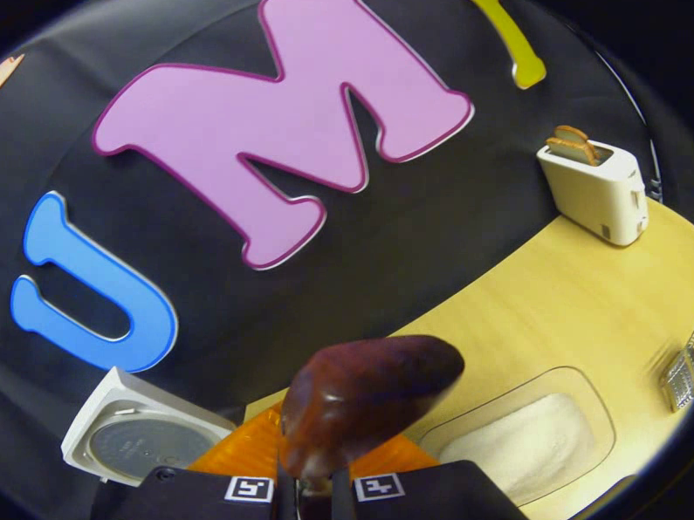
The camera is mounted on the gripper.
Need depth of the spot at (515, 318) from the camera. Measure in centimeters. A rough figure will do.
Approximately 42cm
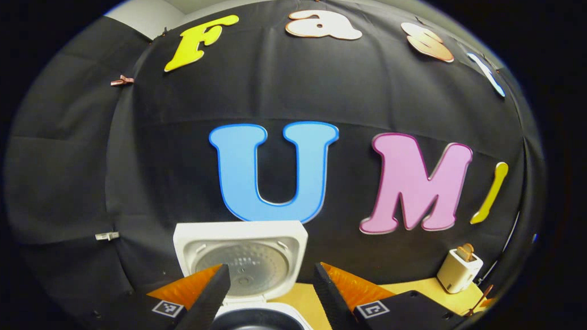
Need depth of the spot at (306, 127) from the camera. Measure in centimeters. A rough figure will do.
Approximately 43cm
